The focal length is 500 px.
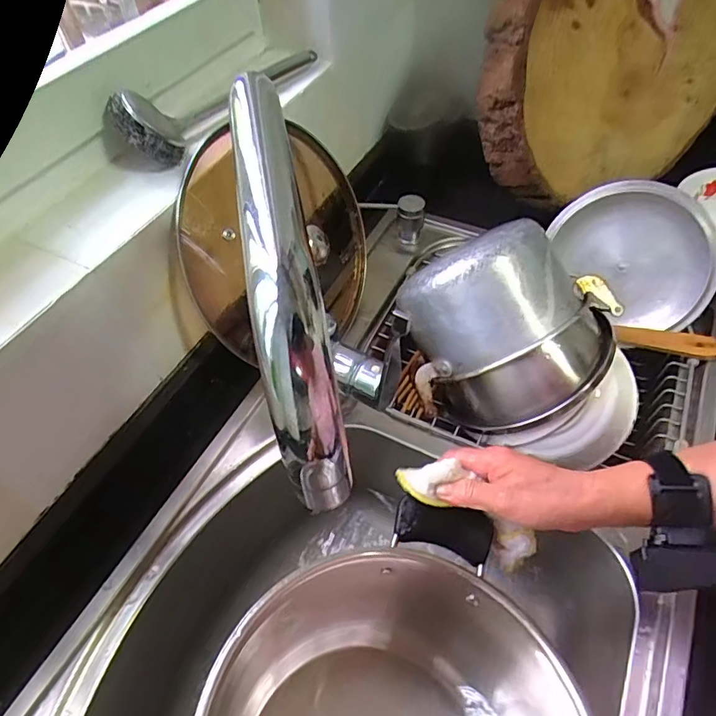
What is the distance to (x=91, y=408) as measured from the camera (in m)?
0.430

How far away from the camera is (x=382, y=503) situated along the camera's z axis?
60.9 centimetres

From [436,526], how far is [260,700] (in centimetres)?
19.9

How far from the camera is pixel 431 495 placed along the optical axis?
0.412 m

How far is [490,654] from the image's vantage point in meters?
0.413

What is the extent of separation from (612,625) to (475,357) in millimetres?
269

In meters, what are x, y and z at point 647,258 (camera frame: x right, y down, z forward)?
(0.337, -0.116, 0.579)

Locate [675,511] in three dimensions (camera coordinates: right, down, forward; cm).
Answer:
(22.2, 10.8, 34.8)

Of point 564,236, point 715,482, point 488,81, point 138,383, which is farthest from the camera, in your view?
point 564,236

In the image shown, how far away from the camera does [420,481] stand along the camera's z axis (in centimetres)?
41.7

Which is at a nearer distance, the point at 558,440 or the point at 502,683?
the point at 502,683

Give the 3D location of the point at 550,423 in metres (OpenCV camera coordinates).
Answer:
(0.187, 0.064, 0.484)

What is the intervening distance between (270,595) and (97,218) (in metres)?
0.323

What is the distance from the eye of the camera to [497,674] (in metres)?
0.409

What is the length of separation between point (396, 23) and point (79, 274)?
54.8 centimetres

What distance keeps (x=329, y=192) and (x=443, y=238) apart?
0.591 feet

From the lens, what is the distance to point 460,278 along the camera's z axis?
1.538 feet

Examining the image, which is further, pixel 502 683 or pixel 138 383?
pixel 138 383

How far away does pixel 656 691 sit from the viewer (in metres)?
0.369

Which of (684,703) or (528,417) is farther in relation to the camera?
(528,417)

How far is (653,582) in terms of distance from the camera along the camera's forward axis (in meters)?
0.352

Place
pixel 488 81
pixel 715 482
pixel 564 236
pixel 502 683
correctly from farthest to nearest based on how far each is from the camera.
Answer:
1. pixel 564 236
2. pixel 488 81
3. pixel 502 683
4. pixel 715 482

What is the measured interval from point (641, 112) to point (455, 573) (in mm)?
543
